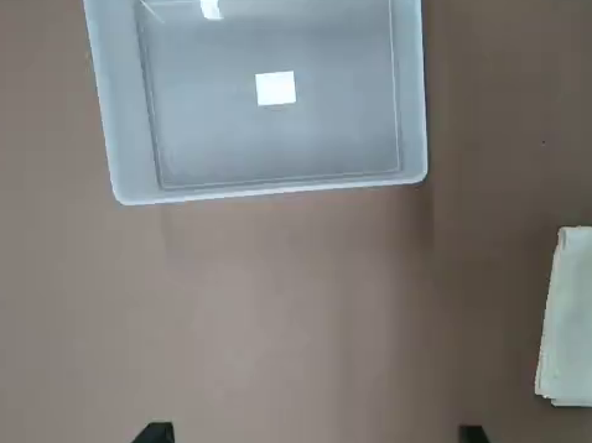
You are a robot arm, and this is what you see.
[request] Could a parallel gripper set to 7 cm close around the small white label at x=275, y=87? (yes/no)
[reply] Yes.
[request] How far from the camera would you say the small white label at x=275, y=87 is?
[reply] 56.9 cm.
